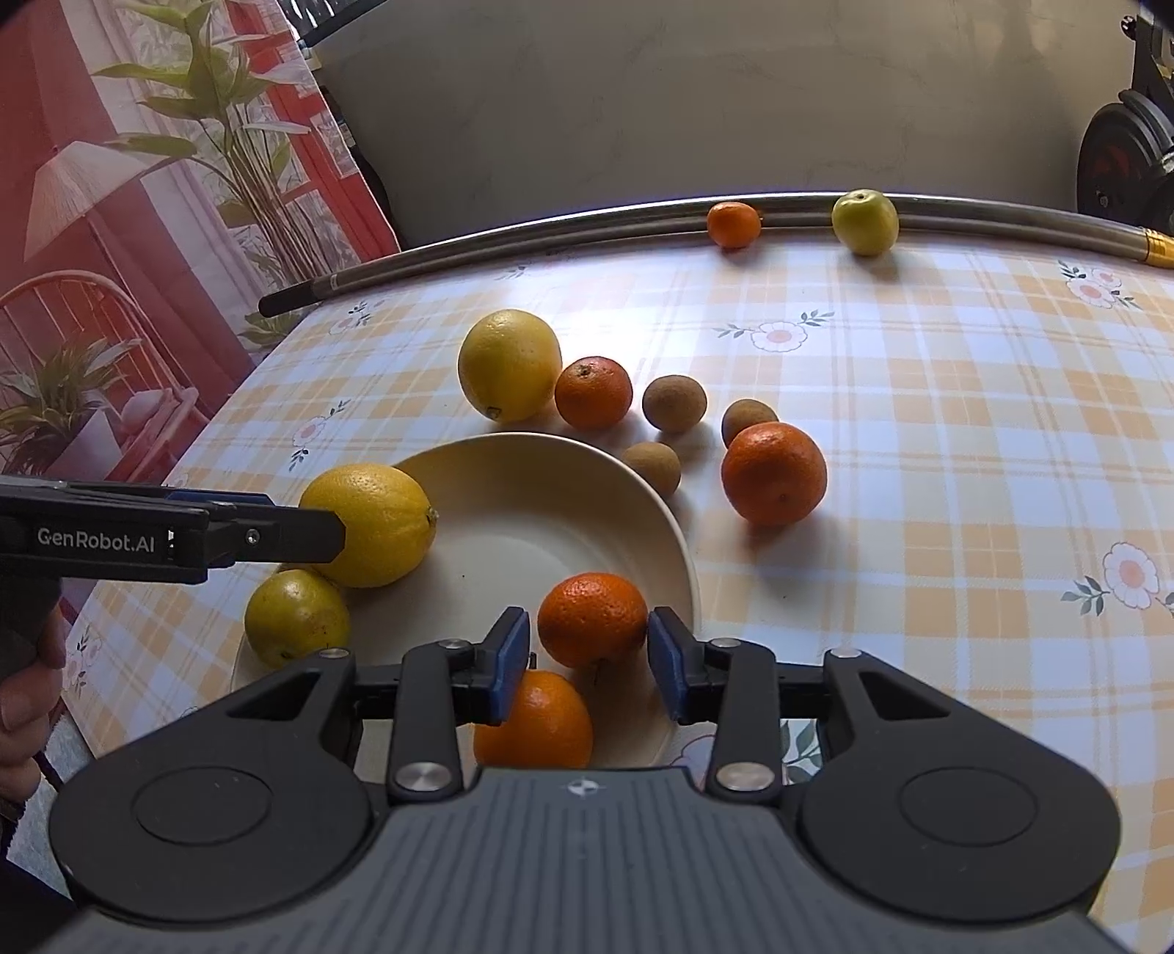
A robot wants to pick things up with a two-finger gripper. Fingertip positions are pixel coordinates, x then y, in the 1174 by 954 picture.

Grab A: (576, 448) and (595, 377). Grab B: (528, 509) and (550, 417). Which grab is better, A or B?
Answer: A

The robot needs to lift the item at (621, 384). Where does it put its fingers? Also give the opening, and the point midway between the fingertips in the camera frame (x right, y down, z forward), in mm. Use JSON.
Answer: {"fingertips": [[547, 441], [647, 376]], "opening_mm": 61, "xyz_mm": [8, -38, 268]}

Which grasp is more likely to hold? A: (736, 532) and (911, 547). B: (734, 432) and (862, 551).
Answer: B

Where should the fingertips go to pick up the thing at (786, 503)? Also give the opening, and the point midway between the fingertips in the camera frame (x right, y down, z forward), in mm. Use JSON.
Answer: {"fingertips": [[695, 484], [858, 508]], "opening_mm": 66, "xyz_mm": [73, 4, 200]}

